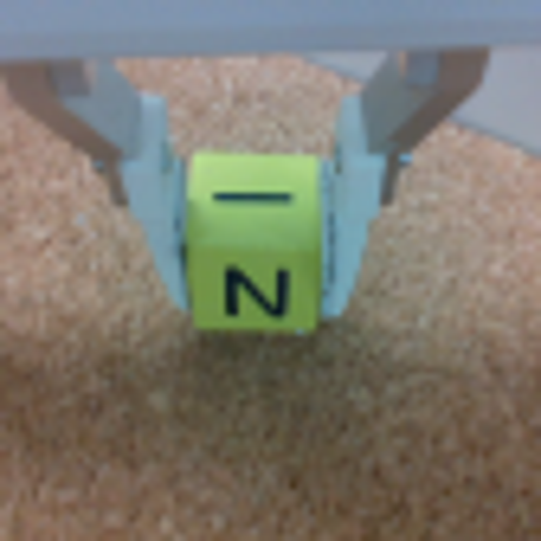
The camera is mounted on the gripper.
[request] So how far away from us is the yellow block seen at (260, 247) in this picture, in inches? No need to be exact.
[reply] 7
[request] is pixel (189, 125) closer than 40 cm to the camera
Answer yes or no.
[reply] Yes.
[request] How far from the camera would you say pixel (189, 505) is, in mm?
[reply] 163
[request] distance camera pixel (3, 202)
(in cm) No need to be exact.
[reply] 22
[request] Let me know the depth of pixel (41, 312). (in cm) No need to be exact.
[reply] 20
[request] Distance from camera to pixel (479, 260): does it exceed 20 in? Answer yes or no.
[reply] No.
